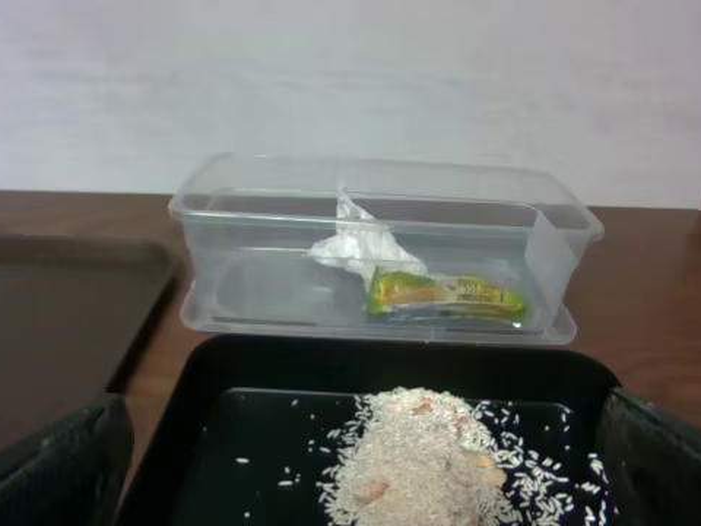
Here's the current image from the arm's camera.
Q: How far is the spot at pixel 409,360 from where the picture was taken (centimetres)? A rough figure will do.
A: 32 centimetres
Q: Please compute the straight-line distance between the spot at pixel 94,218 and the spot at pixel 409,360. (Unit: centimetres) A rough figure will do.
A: 41 centimetres
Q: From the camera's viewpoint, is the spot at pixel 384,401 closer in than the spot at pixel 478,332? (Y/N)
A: Y
